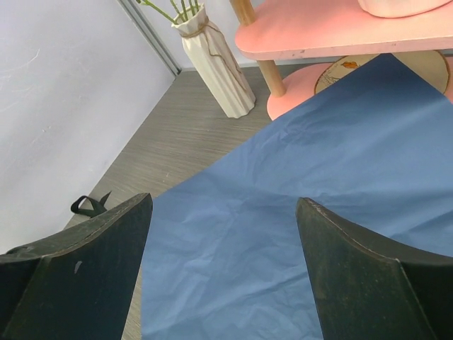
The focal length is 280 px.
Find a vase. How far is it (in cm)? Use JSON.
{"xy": [207, 49], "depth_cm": 51.7}
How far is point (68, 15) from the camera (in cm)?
70.1
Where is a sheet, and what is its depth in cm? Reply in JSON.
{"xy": [365, 149], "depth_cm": 41.0}
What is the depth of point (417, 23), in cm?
29.1
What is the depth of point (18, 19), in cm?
62.9
